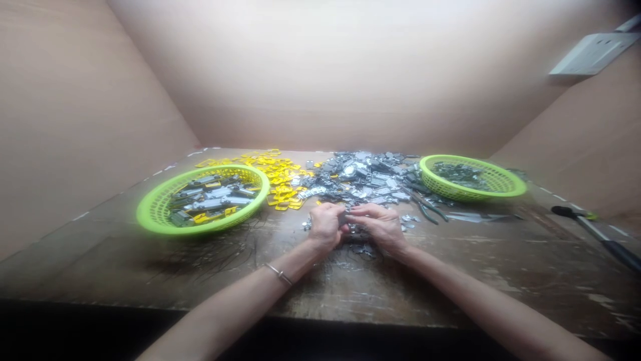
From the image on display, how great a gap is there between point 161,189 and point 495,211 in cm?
77.2

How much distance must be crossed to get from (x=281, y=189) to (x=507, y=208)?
1.955ft

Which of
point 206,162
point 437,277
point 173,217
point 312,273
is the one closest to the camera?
point 437,277

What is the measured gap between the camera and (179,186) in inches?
13.89

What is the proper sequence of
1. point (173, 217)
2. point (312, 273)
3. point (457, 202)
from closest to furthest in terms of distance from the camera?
1. point (312, 273)
2. point (173, 217)
3. point (457, 202)

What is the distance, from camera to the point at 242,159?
57.1 centimetres

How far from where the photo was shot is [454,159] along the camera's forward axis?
0.496 m

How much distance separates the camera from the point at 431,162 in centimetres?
50.2

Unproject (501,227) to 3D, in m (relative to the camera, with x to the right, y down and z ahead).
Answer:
(0.395, 0.143, 0.351)

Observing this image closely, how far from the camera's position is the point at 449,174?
18.73 inches

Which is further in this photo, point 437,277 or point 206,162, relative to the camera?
point 206,162

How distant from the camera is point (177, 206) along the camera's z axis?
0.317m

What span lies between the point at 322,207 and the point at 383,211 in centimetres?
10.7

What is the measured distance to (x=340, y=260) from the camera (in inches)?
11.00

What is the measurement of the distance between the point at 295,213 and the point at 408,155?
1.808ft

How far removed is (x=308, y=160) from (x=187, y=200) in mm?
378

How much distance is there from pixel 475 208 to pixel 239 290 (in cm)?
54.1

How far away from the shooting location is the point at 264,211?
373 mm

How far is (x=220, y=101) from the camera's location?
21.48 inches

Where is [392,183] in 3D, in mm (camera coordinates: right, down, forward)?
(187, 15, 431)

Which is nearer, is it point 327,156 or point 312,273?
point 312,273

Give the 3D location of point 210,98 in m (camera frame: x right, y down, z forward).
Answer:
(-0.390, -0.365, 0.538)

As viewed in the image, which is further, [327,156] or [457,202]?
[327,156]
